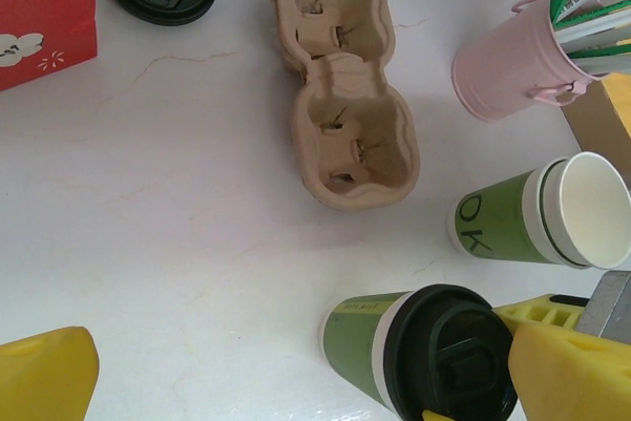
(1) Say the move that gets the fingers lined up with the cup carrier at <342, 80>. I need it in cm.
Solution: 3.4 centimeters to the right, then 1.2 centimeters up
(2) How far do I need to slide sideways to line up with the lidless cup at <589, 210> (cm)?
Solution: 22.7 centimeters to the right
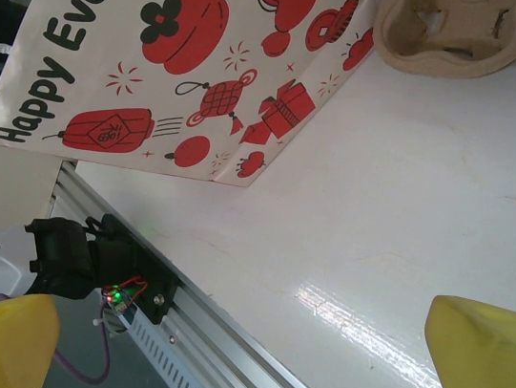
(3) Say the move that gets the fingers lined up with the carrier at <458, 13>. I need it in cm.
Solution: 16.7 centimeters to the right, then 5.8 centimeters up
